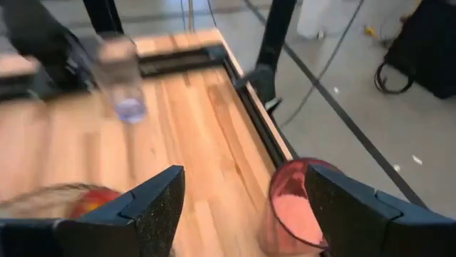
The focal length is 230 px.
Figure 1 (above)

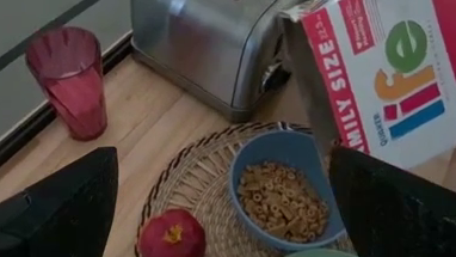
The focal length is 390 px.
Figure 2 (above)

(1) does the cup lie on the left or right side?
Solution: left
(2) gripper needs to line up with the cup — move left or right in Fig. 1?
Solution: left
